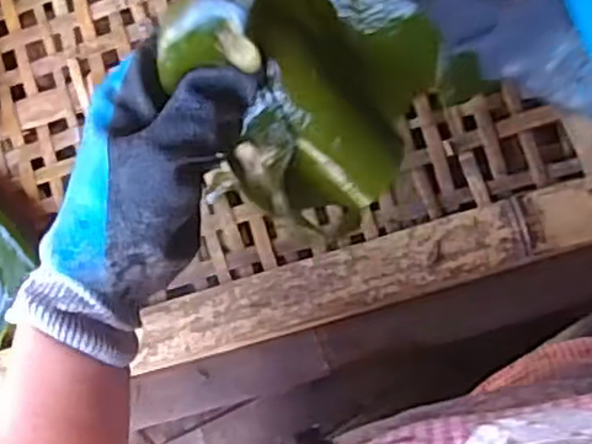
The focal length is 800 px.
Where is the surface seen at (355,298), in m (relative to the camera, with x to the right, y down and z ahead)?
(0.035, 0.049, 0.514)

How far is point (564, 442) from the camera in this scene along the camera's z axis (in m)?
0.265

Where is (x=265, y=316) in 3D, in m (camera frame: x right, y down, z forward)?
(-0.022, 0.062, 0.513)

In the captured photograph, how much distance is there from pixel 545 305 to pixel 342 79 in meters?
0.232

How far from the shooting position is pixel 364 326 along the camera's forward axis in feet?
1.737

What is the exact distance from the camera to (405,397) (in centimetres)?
65.2

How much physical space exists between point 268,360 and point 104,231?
0.735 feet

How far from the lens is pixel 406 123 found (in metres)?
0.536

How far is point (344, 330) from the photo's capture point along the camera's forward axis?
1.737ft

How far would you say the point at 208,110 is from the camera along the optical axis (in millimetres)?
342

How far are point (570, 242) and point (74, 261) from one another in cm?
31.8

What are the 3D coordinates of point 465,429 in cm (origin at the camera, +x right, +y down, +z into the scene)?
(5.9, 7.5, 29.5)

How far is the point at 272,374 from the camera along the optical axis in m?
0.532

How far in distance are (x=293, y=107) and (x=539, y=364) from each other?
0.445 metres

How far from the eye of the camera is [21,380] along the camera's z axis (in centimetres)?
32.9

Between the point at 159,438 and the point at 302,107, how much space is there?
31.9cm

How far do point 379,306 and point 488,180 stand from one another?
0.107m

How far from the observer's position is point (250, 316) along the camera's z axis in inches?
20.17
